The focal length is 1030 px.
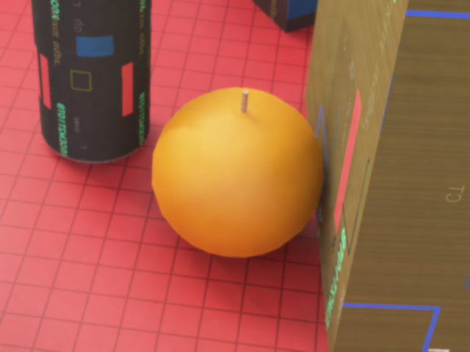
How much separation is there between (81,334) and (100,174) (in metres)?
0.095

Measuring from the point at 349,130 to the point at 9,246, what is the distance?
0.162m

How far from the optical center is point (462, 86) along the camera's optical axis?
0.318 meters

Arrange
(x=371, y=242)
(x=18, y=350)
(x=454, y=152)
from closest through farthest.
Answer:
(x=454, y=152) < (x=371, y=242) < (x=18, y=350)

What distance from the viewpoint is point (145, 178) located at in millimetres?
488

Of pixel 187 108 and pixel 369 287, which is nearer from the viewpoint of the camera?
pixel 369 287

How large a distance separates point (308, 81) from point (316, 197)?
4.31 inches

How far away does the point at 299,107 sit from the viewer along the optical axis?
535 millimetres

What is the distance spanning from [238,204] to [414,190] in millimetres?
86

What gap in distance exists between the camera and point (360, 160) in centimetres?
36.3

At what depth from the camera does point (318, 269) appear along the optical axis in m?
0.453

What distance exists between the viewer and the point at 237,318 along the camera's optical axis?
0.430m

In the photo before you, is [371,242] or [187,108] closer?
[371,242]

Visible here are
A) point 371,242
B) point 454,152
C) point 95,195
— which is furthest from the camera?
point 95,195

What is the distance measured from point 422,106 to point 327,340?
13.5cm

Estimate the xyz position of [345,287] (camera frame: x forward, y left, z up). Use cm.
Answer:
(38.4, -4.1, -4.2)

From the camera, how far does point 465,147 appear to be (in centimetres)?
33.5

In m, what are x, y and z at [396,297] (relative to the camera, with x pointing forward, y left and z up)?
(0.386, -0.061, -0.045)

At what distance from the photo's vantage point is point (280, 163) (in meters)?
0.413

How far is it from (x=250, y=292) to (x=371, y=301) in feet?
0.229

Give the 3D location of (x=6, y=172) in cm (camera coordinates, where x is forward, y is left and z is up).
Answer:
(48.4, 10.7, 0.2)

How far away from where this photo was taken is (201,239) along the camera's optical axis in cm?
42.6
